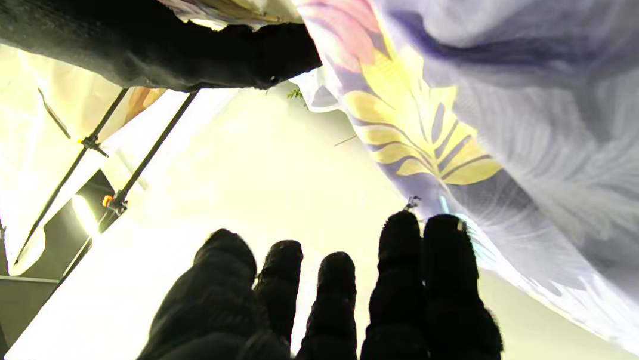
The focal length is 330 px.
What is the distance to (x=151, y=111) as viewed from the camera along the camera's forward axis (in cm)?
127.2

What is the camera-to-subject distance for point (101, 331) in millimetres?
697

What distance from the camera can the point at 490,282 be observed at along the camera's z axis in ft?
1.550

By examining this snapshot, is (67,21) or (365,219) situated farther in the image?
(365,219)

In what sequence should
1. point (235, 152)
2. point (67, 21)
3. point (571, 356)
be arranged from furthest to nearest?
point (235, 152), point (571, 356), point (67, 21)

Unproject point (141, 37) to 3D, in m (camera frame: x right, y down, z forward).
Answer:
(-0.077, -0.061, 0.141)

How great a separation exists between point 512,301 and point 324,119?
1.553 ft

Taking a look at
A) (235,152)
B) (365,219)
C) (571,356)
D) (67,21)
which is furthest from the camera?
(235,152)

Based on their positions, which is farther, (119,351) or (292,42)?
(119,351)

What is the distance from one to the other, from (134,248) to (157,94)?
0.765 meters

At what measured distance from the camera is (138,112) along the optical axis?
1308 mm

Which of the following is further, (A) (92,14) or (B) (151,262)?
(B) (151,262)

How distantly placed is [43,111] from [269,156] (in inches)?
59.09

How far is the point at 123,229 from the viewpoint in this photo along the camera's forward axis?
0.823 m

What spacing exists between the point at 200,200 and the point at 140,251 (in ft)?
0.632

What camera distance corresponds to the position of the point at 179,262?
2.235ft

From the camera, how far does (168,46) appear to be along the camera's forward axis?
148mm

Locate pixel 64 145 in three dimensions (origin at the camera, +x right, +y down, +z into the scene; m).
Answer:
(-1.057, -0.140, 1.336)

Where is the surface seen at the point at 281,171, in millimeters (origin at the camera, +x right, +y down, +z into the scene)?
(-79, -18, 680)

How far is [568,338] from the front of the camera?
0.412m

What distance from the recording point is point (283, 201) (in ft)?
2.096

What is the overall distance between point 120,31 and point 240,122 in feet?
2.310

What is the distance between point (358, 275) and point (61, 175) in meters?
1.282
